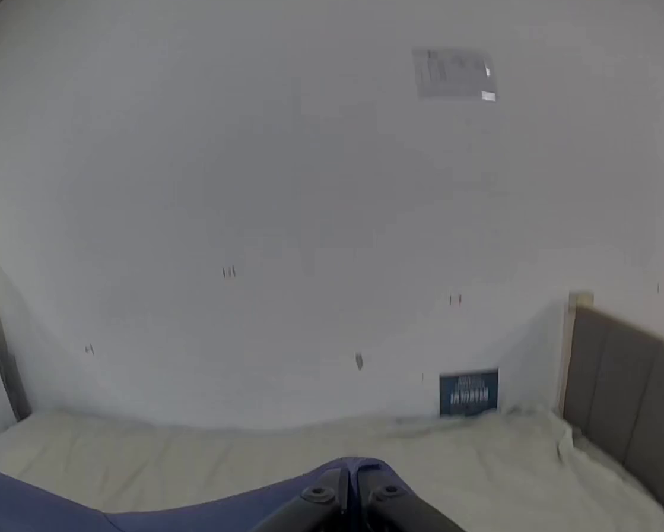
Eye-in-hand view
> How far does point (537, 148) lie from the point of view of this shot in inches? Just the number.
31.0
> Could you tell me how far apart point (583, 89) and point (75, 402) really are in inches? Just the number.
83.2
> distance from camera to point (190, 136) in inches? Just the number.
35.7
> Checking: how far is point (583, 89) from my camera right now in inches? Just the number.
29.5
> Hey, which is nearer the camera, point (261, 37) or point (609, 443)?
point (609, 443)
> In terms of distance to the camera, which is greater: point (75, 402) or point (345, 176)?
point (75, 402)
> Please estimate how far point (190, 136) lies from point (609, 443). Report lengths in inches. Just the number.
51.8
